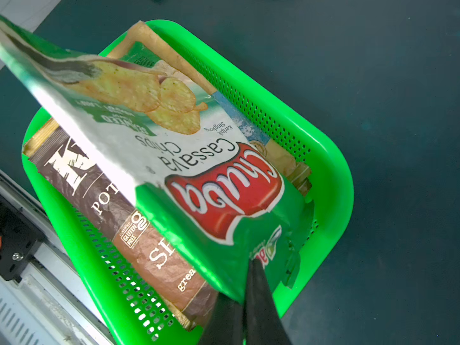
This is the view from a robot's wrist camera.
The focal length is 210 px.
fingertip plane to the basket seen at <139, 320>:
5 cm
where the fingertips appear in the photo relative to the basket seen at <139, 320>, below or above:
above
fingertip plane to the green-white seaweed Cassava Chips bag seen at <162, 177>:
1 cm
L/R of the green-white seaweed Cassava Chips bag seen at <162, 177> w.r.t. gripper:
left
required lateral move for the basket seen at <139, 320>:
left
